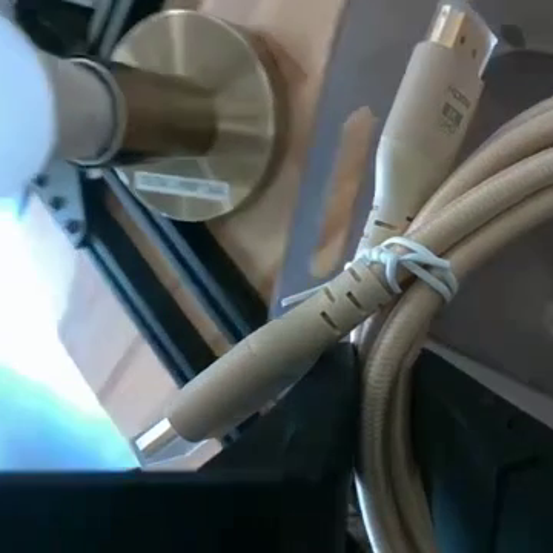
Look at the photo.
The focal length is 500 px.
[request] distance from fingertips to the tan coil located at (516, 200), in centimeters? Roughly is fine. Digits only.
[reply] 5
